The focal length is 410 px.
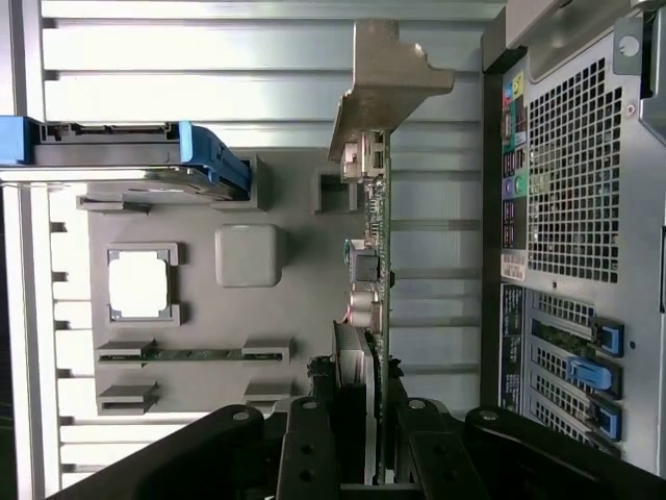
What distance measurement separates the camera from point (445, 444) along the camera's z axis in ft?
0.29

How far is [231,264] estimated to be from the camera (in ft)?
0.61

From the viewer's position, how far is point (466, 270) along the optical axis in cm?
33.4

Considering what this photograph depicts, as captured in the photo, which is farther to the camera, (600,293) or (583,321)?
(583,321)

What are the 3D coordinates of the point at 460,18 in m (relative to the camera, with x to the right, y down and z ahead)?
(0.102, -0.187, 0.321)

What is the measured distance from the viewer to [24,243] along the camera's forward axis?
0.33m

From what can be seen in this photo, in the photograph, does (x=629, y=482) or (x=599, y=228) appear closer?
(x=629, y=482)

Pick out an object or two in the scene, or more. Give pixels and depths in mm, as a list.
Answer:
- silver bracket (388,78): 98 mm
- gpu (374,261): 144 mm

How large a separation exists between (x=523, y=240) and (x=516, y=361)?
104 mm

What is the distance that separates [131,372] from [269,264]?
0.697 feet

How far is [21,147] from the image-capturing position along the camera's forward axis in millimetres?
168

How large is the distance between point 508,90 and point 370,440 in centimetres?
27.9

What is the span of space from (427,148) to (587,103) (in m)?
0.13

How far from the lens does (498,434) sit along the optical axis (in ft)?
0.31

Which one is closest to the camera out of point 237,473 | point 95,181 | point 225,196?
point 237,473

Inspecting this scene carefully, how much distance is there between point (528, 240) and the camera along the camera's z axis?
27.7cm

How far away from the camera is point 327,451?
0.08m

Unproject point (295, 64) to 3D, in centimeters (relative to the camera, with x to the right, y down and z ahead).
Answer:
(-2.9, -15.2, 32.4)
